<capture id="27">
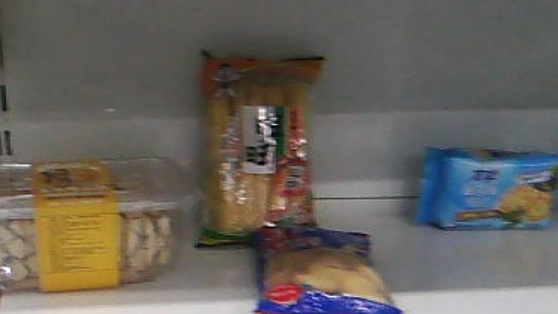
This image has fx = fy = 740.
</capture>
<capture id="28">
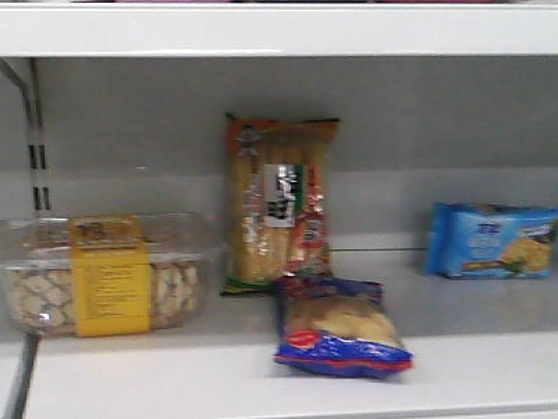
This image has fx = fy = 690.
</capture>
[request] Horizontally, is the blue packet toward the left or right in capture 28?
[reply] right
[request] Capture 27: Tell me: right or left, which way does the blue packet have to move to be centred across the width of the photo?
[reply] left
